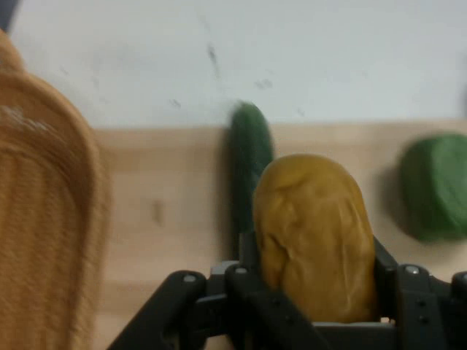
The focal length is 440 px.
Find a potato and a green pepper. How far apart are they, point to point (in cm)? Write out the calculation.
Potato: at (313, 236), depth ~ 14.6 cm
Green pepper: at (435, 187), depth ~ 29.8 cm
Gap in the image plane ~ 11.0 cm
Depth gap = 29.8 - 14.6 = 15.2 cm
Total distance = sqrt(gap in the image plane**2 + depth gap**2) = sqrt(11.0**2 + 15.2**2) = 18.8 cm
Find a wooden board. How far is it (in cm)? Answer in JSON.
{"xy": [167, 212], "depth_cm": 36.8}
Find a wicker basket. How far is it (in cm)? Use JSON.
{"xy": [43, 219], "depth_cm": 36.9}
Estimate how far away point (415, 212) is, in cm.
32.1
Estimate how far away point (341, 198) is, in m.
0.153
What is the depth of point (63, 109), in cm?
31.8
